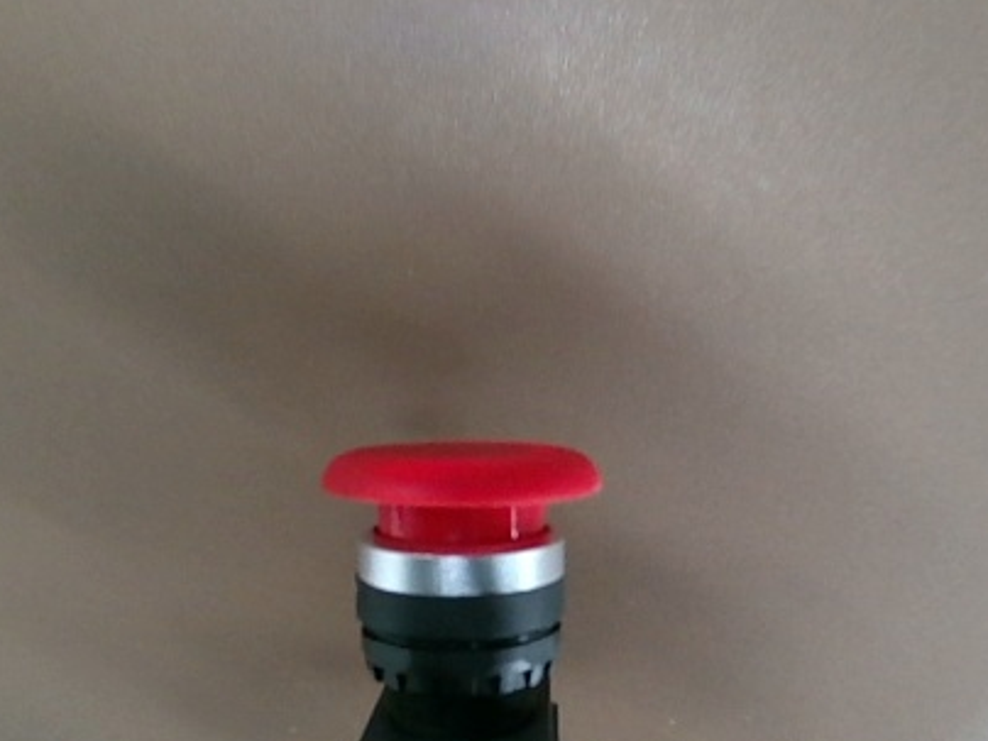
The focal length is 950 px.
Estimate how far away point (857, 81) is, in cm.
18.4
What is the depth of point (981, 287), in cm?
19.5
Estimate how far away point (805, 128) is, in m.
0.186
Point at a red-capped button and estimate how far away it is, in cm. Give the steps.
Location: (451, 495)
Opposite edges: (336, 496), (590, 496)
Size in the image = 590 - 336 = 254 px
Actual size ≈ 3.7 cm
Distance from the camera = focal length × actual size / size in the image = 950 × 3.7 / 254 = 13.8 cm
